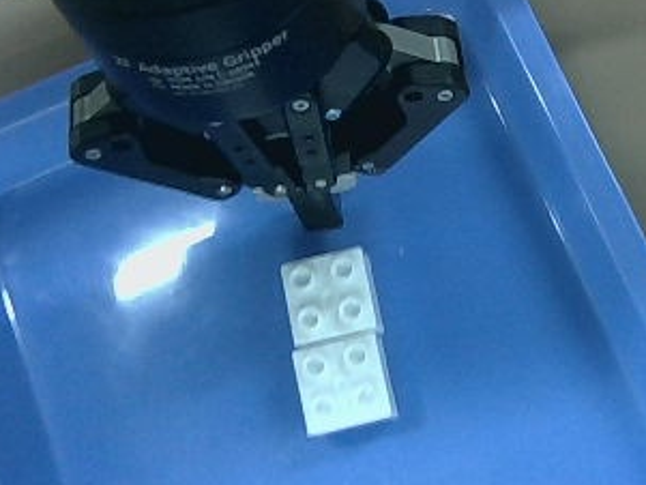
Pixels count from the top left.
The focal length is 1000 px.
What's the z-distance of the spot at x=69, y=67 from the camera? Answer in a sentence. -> The estimated depth of the spot at x=69, y=67 from the camera is 41.7 cm.
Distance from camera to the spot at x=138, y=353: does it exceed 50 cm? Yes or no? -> no
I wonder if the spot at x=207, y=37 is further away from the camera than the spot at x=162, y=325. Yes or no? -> no
